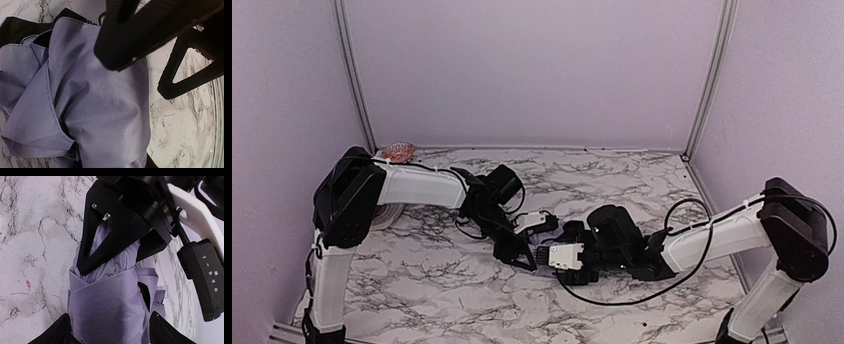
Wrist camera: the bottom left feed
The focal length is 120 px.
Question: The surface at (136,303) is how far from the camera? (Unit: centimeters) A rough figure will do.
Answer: 10 cm.

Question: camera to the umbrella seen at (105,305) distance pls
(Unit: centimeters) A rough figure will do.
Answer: 9 cm.

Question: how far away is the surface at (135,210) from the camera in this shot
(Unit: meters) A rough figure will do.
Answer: 0.07 m.

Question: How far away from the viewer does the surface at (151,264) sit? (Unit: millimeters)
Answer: 244 mm.

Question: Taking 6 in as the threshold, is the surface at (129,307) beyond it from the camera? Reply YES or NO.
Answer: NO.

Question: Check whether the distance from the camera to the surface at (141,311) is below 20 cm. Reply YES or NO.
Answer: YES.

